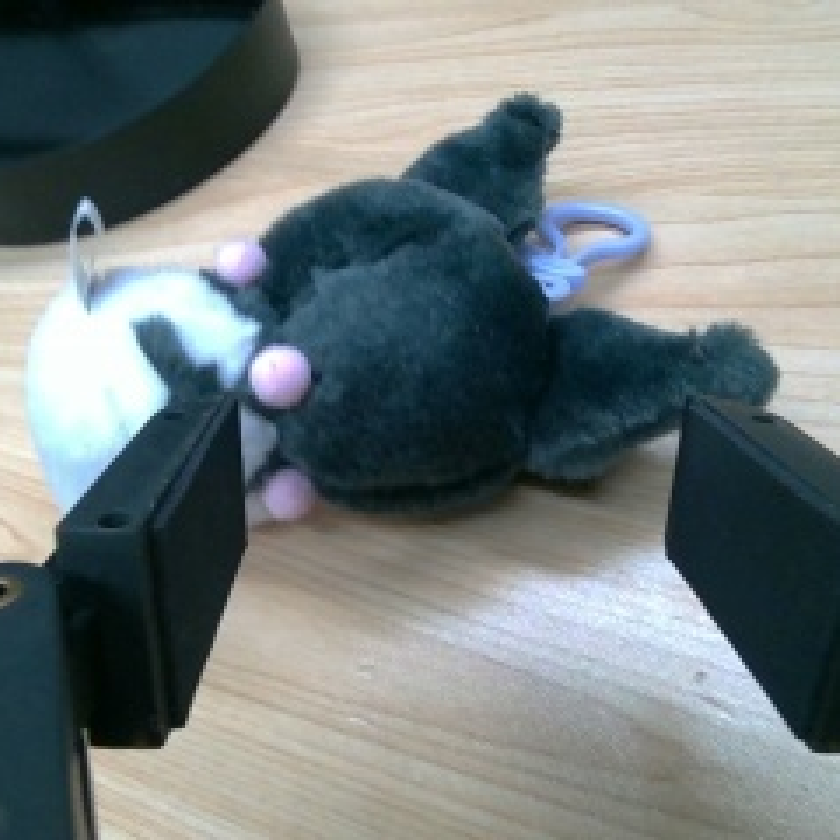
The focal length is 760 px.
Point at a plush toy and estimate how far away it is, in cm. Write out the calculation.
Position in the image: (425, 386)
Opposite edges: (328, 195), (443, 510)
Size in the image = √((443 - 328)² + (510 - 195)²) = 335 px
Physical size ≈ 6.5 cm
Depth = focal length × physical size / size in the image = 760 × 6.5 / 335 = 14.7 cm
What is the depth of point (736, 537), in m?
0.086
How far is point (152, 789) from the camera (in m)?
0.136
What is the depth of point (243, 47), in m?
0.242
